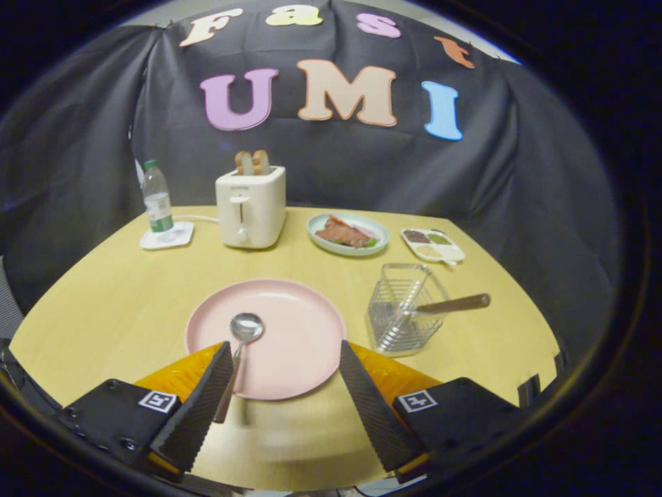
Could you estimate how far the small divided tray near (432, 244) is from the camera? Answer in a sentence. Answer: The small divided tray near (432, 244) sits about 0.557 meters away.
Give the depth of the spot at pixel (149, 138) relative to the camera. Answer in a sentence. Answer: The camera is 0.571 meters from the spot at pixel (149, 138).
Distance between the spoon near (242, 339) and the small divided tray near (432, 244) please
Tell me briefly. Answer: Around 0.511 meters.
What's the camera's distance to the pink plate near (289, 324)? Tell me briefly. Answer: Around 0.292 meters.
What's the as-the-crow-flies distance from the fork near (447, 304) to the white toaster near (251, 206)? Tell me briefly. Answer: roughly 0.371 meters
Length of the straight line joining the spot at pixel (416, 261) and the pink plate near (289, 324)? Tell me briefly. Answer: roughly 0.344 meters
How far off is the spot at pixel (406, 194) from whoever took this picture? Answer in a sentence. Answer: That's 0.812 meters.
